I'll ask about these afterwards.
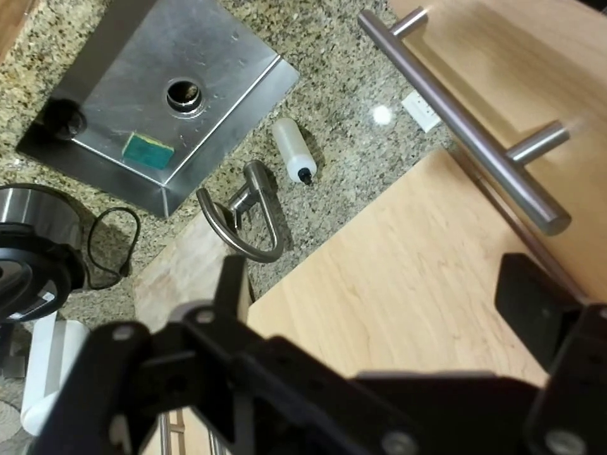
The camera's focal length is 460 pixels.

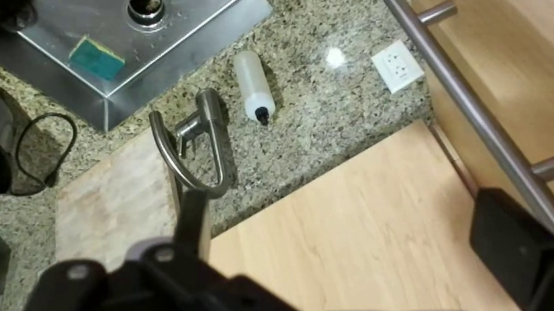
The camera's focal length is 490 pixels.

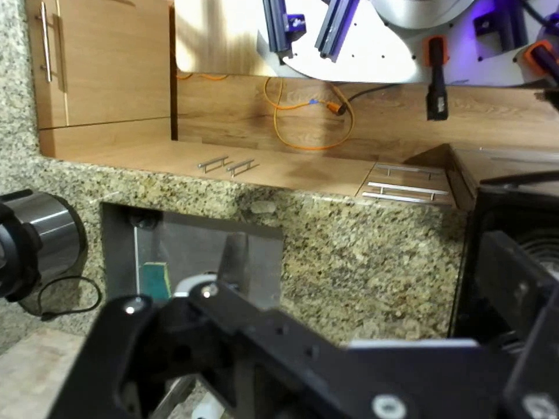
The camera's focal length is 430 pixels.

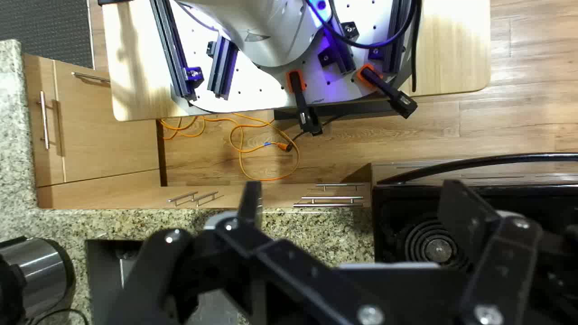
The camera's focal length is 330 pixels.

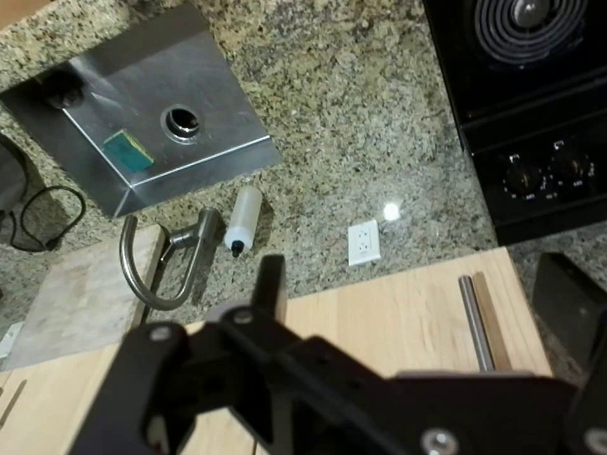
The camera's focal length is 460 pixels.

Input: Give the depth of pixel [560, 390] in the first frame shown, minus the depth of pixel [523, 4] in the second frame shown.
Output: -5.5 inches
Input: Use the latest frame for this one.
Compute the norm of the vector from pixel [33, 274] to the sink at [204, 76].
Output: 32.7 inches
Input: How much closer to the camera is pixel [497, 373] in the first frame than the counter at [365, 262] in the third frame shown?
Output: 24.6 inches
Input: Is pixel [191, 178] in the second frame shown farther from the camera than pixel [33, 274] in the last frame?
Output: no
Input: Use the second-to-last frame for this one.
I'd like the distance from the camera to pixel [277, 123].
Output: 69.8 inches
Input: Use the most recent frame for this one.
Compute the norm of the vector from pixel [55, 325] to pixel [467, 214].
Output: 39.9 inches
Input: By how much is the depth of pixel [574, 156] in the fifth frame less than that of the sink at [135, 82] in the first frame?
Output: 14.1 inches
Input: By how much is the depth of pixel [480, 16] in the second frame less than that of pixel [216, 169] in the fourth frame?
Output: 63.3 inches
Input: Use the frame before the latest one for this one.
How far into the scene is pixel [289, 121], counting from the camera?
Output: 69.2 inches
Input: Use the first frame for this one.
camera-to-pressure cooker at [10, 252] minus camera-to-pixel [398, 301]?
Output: 17.1 inches
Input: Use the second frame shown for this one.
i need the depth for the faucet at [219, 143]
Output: 42.5 inches
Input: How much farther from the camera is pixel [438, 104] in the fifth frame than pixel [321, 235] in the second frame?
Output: 19.1 inches
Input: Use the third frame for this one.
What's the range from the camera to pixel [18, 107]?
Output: 45.2 inches
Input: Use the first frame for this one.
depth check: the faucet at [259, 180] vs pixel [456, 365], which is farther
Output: the faucet at [259, 180]
